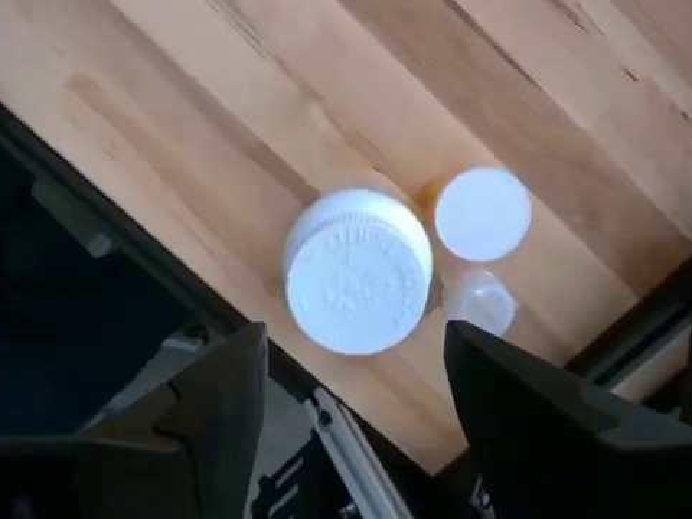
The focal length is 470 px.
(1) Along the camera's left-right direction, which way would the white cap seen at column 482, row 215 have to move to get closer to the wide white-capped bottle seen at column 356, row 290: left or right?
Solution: left
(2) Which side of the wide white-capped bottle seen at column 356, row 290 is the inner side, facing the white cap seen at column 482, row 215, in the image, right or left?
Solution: right
